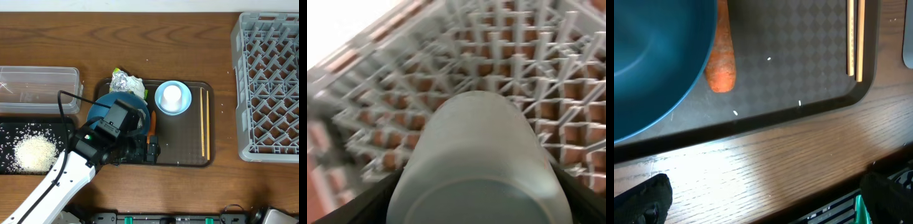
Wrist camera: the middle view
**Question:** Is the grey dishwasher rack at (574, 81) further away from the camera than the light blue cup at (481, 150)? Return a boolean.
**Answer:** true

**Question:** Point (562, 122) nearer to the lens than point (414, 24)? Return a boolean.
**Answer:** true

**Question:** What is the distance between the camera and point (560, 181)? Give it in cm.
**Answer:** 7.6 cm

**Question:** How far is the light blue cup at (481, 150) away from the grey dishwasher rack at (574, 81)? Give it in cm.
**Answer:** 33.1 cm

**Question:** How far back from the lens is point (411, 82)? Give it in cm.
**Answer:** 40.8 cm

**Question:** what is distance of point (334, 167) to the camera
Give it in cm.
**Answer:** 31.6 cm

